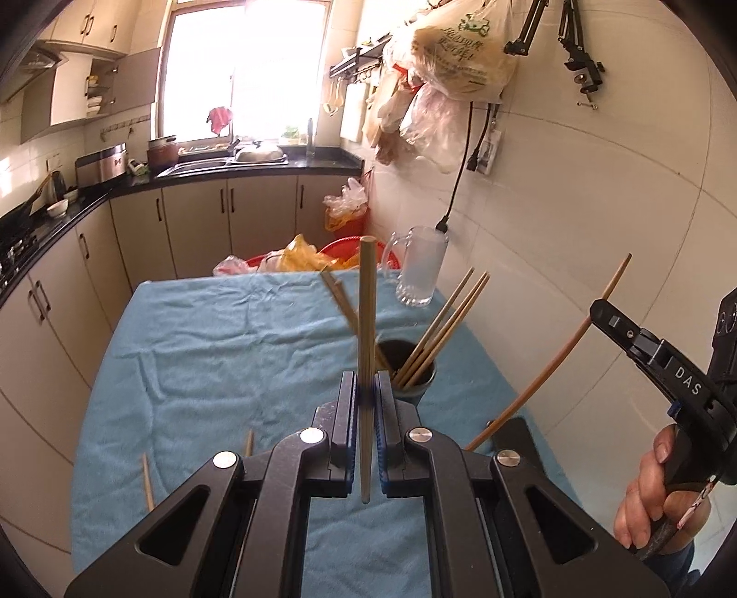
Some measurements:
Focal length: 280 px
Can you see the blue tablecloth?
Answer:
Yes.
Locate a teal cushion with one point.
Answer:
Teal cushion not visible.
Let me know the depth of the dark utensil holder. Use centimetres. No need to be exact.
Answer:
30
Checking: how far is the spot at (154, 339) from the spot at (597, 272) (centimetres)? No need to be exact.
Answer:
77
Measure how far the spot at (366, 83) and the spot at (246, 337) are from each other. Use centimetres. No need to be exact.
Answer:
142
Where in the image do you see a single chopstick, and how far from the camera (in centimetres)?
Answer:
(366, 322), 10 centimeters
